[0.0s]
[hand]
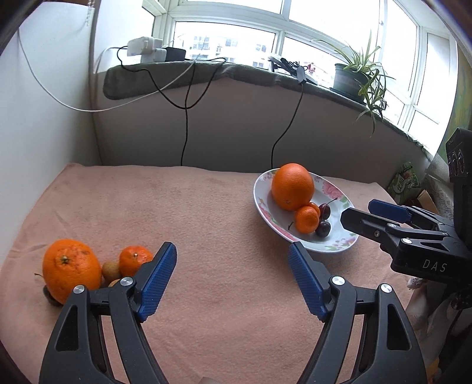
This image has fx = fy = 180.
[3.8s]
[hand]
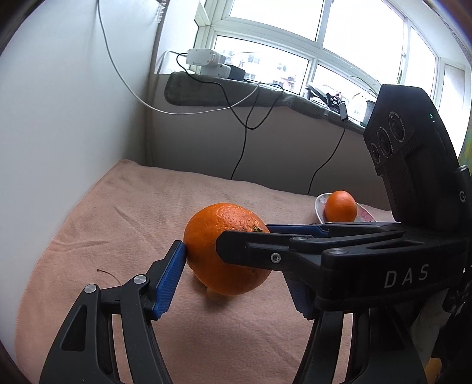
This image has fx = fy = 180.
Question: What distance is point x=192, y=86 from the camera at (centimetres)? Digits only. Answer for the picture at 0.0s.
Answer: 34.4

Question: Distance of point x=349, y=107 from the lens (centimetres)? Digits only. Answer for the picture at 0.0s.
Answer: 40.7

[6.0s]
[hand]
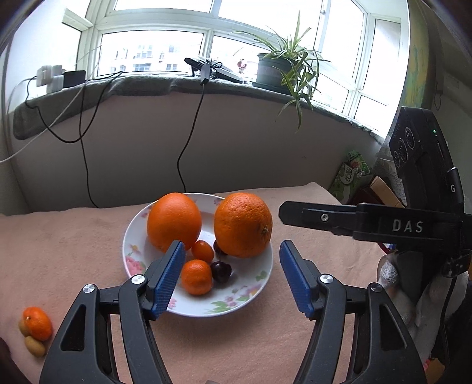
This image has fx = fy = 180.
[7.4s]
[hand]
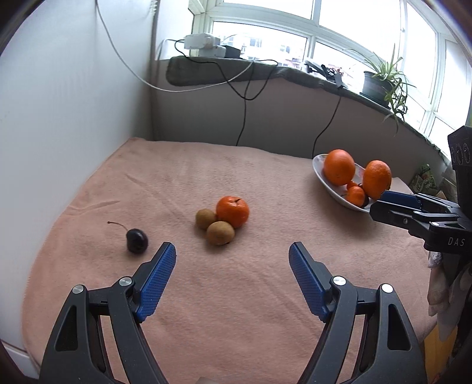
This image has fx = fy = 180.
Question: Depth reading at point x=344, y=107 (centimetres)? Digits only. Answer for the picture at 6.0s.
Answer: 153.1

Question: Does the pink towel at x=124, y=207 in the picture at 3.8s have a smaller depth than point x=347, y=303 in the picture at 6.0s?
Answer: no

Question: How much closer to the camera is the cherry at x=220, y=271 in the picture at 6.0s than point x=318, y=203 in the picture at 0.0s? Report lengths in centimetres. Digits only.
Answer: 10.7

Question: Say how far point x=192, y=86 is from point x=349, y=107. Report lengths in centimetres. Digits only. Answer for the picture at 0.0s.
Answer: 44.0

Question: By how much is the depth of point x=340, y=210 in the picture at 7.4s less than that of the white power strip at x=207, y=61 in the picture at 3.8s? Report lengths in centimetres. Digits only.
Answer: 9.3

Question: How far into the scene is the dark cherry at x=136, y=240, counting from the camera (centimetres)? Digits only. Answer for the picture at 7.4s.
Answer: 16.9

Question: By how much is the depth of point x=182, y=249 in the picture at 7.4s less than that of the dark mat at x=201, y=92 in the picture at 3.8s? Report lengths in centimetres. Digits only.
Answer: 19.4

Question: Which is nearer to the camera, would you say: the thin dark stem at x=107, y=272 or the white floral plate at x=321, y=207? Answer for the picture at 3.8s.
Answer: thin dark stem

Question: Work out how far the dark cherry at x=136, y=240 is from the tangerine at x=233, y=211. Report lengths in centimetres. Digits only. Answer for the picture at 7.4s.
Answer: 11.3

